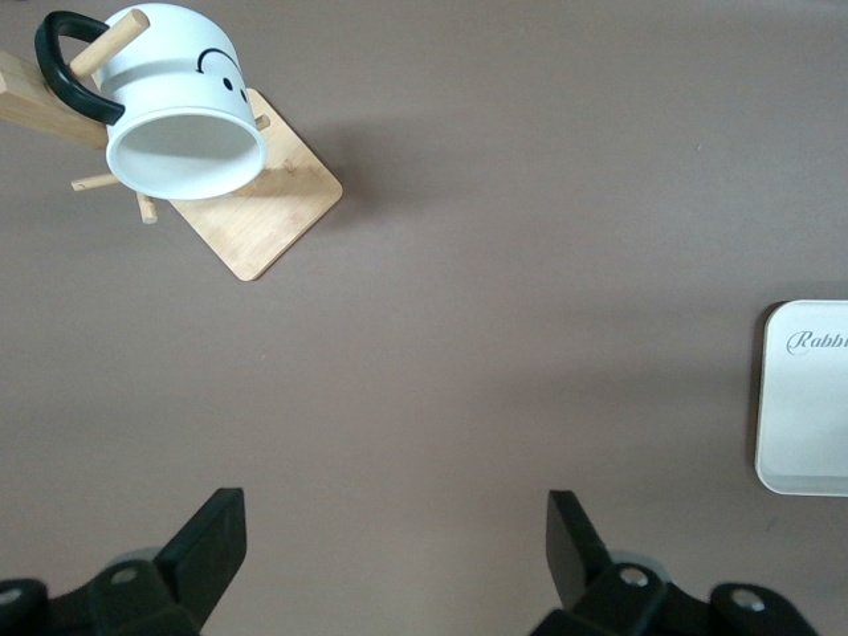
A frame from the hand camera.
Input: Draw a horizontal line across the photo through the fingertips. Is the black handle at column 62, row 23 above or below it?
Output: In the photo, the black handle at column 62, row 23 is above the fingertips.
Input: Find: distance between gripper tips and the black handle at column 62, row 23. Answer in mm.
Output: Approximately 327 millimetres.
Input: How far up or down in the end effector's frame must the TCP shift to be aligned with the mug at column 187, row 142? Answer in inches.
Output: You'd move 6.7 inches up.
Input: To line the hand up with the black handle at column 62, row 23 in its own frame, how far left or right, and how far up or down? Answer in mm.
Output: You'd move 196 millimetres left and 220 millimetres up.
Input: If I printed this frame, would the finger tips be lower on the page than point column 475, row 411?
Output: Yes.
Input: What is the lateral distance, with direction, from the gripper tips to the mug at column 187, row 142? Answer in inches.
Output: It's 6.1 inches left.
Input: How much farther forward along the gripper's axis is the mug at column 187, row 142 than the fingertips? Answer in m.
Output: 0.199 metres in the pointing direction.
